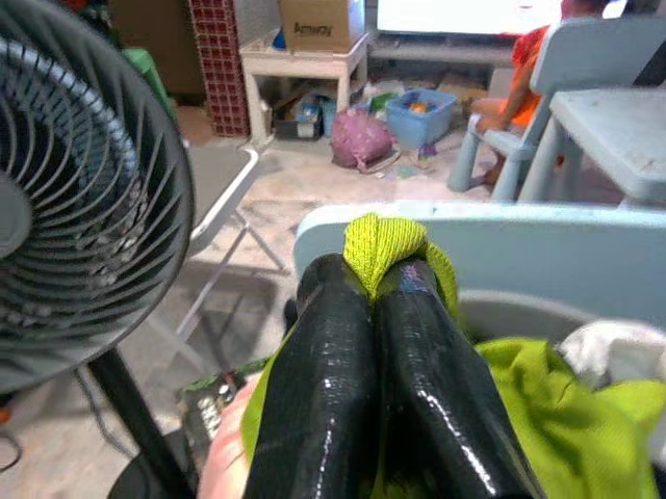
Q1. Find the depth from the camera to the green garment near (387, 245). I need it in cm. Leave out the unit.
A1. 8.5

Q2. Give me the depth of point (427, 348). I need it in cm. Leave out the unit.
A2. 6.1

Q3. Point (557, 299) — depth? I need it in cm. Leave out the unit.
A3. 39.6

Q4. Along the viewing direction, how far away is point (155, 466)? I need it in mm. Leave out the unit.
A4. 654

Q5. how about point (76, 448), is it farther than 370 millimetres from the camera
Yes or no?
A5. Yes

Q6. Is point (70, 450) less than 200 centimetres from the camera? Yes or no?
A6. Yes

